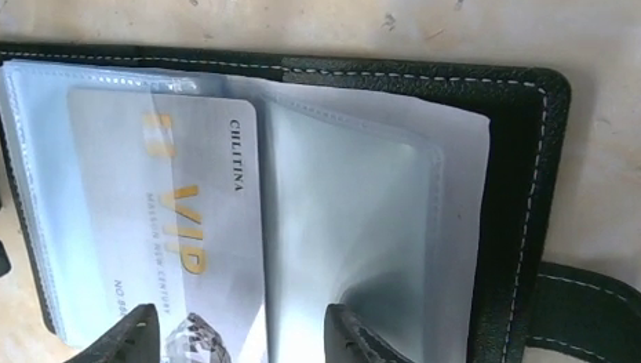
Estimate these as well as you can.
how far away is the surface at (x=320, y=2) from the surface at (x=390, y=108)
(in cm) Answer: Roughly 2.7 centimeters.
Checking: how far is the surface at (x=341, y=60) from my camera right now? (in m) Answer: Depth: 0.133 meters.
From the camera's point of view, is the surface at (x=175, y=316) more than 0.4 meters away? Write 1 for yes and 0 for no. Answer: 0
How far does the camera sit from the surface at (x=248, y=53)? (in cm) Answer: Maybe 14.2 centimeters.
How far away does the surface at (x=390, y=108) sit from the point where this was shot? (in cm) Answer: I'd say 12.9 centimeters.
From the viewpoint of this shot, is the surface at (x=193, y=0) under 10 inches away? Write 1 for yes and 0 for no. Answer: 1
